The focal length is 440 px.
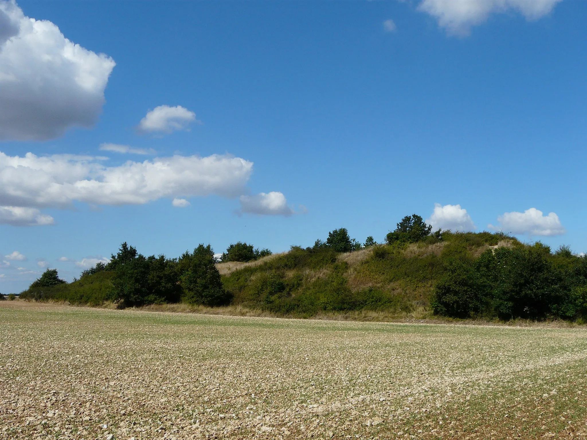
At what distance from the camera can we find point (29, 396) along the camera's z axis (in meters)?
9.23

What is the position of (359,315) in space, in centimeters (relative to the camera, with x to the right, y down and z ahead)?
(592, 856, 3944)

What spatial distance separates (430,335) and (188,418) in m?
17.9

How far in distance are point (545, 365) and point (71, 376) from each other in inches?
520

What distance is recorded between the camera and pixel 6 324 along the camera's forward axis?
26.2 m

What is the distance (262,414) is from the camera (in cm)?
813

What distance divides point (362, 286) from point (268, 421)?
124ft

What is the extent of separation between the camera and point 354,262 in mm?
50750

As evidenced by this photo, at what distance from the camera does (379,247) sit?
51.7m

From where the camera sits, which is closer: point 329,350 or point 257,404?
point 257,404

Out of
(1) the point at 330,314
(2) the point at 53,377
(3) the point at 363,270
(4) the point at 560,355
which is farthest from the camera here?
(3) the point at 363,270

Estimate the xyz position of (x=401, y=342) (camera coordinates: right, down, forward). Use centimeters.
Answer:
(486, 548, 1973)

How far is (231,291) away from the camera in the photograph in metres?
50.2

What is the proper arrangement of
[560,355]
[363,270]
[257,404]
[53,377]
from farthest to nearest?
[363,270] > [560,355] > [53,377] > [257,404]

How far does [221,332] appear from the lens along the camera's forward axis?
23.7 m

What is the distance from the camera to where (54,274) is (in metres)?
78.9

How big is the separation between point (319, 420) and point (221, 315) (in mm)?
35105

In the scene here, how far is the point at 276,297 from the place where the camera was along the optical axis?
4578cm

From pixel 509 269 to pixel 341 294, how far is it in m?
15.1

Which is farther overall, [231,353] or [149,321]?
[149,321]

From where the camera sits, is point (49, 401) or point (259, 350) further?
point (259, 350)

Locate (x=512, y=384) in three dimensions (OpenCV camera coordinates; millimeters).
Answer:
(5148, 3872, 10375)

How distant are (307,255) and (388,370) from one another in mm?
42245
